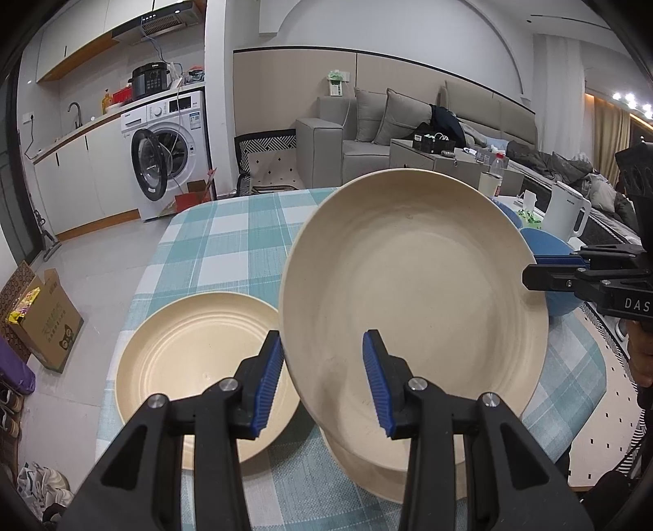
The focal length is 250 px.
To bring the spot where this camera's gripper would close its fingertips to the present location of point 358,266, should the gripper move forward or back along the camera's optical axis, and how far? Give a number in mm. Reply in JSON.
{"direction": "forward", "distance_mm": 30}

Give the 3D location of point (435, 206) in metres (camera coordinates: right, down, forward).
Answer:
(0.084, -0.049, 0.173)

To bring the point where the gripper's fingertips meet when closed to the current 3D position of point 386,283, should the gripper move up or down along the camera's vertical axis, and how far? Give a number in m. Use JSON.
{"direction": "up", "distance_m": 0.027}

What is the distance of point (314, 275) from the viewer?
14.6cm

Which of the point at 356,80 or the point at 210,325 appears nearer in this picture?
the point at 210,325

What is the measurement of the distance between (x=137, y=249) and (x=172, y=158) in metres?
0.59

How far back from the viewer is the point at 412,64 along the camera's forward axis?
163.7cm

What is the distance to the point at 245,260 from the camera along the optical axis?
371 mm

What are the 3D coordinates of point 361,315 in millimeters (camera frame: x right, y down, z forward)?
(23, 27, 151)

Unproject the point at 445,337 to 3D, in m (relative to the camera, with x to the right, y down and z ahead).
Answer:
(0.080, 0.044, 0.148)

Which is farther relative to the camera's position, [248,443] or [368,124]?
[368,124]

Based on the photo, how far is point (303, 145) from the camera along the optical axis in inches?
63.41

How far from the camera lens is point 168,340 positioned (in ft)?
0.77

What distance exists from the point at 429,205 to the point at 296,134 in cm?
203.2

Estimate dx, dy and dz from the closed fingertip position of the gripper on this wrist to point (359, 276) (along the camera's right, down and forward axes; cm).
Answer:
(2.2, -3.1, 2.8)

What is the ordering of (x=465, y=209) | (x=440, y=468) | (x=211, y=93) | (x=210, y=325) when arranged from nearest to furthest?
(x=440, y=468)
(x=465, y=209)
(x=210, y=325)
(x=211, y=93)

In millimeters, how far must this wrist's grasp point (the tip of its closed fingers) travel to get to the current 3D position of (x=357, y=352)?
26

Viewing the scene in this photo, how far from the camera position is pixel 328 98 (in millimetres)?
1688

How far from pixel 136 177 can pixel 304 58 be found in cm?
158.7

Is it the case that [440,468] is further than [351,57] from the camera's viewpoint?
No

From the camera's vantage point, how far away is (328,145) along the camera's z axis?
1.33 metres

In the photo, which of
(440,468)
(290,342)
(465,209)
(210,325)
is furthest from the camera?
(210,325)

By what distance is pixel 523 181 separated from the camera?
1308 mm

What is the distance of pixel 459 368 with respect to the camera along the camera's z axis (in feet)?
0.46

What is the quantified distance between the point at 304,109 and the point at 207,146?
916mm

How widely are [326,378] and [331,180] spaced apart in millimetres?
1507

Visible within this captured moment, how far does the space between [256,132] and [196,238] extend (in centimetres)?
181.4
